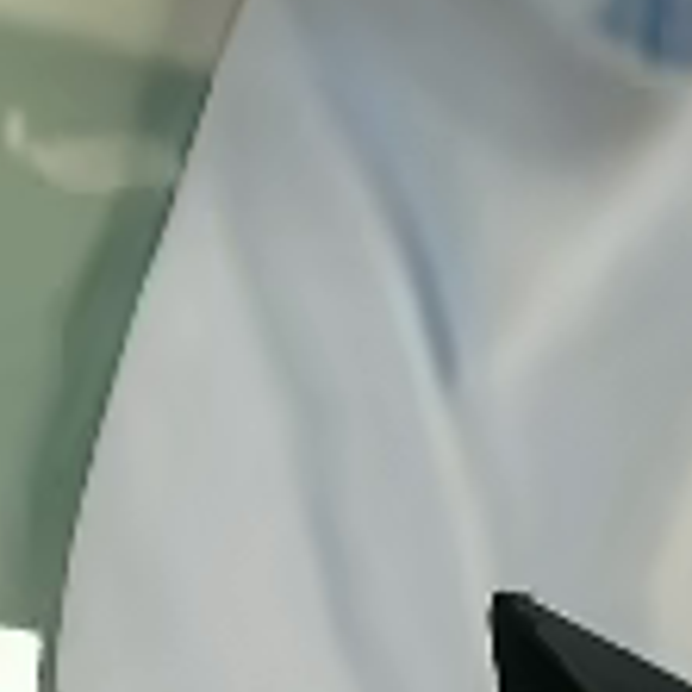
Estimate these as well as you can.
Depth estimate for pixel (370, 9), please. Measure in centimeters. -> 23.8cm
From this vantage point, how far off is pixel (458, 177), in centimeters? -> 25.9cm
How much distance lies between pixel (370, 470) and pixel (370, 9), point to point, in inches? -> 3.3in
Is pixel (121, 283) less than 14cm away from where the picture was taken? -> no
